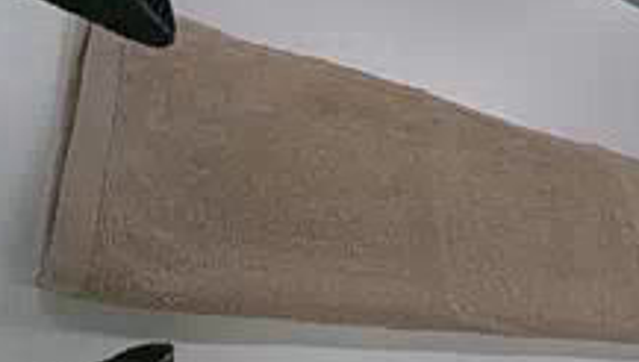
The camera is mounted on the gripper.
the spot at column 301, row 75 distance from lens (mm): 398
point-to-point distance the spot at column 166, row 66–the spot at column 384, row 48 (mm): 158
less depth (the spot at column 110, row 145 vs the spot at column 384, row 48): spot at column 110, row 145
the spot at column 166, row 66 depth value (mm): 356
